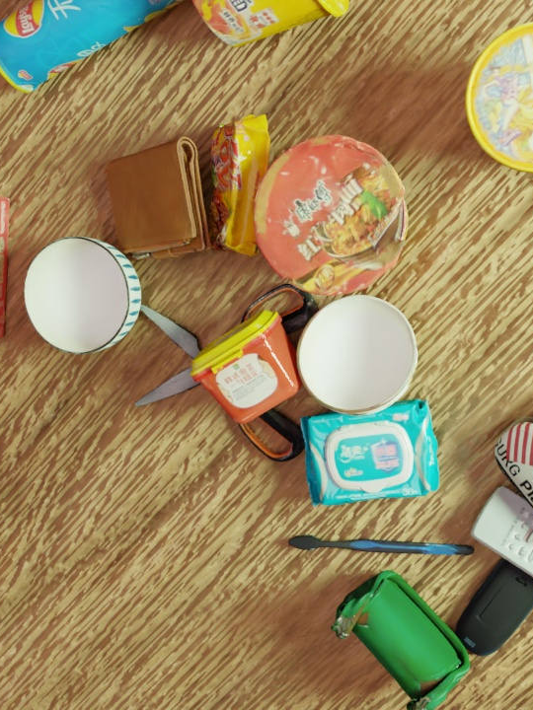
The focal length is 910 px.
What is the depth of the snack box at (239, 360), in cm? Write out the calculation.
Endpoints: (192, 376), (281, 318)
Real size ≈ 10.2 cm
Size in the image = sqrt((281 - 192)^2 + (376 - 318)^2) = 106 px
Distance = focal length * real size / size in the image = 910 * 10.2 / 106 = 87.6 cm
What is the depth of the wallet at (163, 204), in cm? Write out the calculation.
Endpoints: (152, 146), (167, 257)
Real size ≈ 10.9 cm
Size in the image = sqrt((167 - 152)^2 + (257 - 146)^2) = 112 px
Distance = focal length * real size / size in the image = 910 * 10.9 / 112 = 88.6 cm
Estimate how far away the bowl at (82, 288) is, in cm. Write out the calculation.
Endpoints: (24, 295), (141, 295)
Real size ≈ 12.0 cm
Size in the image = 141 - 24 = 117 px
Distance = focal length * real size / size in the image = 910 * 12.0 / 117 = 93.3 cm
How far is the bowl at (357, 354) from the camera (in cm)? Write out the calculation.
Endpoints: (296, 354), (418, 354)
Real size ≈ 11.6 cm
Size in the image = 418 - 296 = 122 px
Distance = focal length * real size / size in the image = 910 * 11.6 / 122 = 86.5 cm
